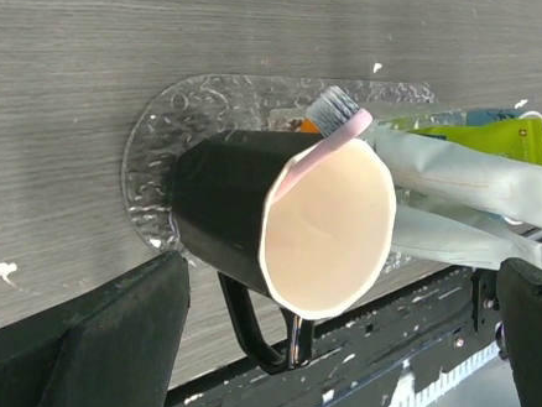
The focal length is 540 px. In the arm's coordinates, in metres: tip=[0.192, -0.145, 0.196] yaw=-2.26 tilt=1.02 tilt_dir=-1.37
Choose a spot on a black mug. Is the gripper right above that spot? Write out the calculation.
Black mug: at (297, 248)
Where the gripper would land: (92, 192)
Offset right in the picture ≈ 0.048 m
Offset up in the picture ≈ -0.019 m
Picture right, in the arm's axes = (cos(yaw), sin(yaw)) = (cos(-2.26), sin(-2.26)) = (-0.636, -0.772)
Picture up, in the arm's axes = (-sin(yaw), cos(yaw)) = (0.772, -0.636)
Move = offset right · picture right + offset up · picture up = 0.048 · (-0.636, -0.772) + (-0.019) · (0.772, -0.636) = (-0.045, -0.025) m
Goal = tip + move = (0.192, -0.145) + (-0.045, -0.025) = (0.147, -0.170) m
Length of the move = √((-0.045)² + (-0.025)²) = 0.051 m
Lined up (within 0.02 m)? 0.051 ≥ 0.02, so no
